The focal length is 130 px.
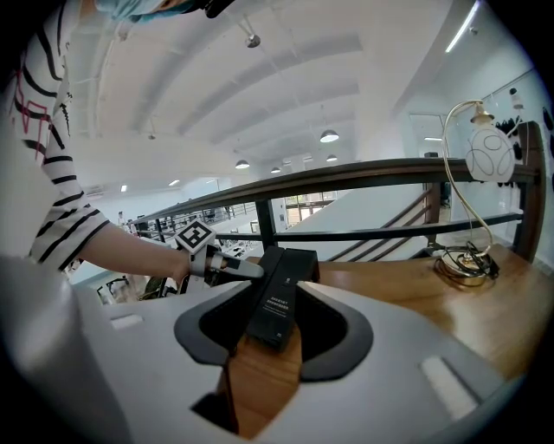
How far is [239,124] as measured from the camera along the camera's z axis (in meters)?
3.789

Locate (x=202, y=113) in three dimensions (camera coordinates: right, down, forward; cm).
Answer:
(-215.1, -316.4, 295.5)

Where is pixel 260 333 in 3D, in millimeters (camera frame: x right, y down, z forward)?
(-25, 196, 183)

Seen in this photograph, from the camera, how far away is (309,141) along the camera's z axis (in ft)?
16.549

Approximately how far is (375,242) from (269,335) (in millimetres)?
1998

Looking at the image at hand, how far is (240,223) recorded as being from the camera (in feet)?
19.824

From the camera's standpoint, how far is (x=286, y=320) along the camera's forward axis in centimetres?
18.6

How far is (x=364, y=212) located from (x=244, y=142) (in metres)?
5.188

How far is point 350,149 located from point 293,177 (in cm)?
581.0

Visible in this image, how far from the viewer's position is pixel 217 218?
5973 millimetres

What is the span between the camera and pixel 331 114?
3.448 m

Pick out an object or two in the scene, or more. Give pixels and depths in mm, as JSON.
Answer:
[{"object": "black box", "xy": [278, 298], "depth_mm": 220}]

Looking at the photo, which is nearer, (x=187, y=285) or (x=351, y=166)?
(x=187, y=285)

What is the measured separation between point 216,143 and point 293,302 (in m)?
6.084

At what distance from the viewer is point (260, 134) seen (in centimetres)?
450.8

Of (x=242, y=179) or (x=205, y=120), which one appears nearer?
(x=205, y=120)

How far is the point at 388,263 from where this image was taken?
0.311 m
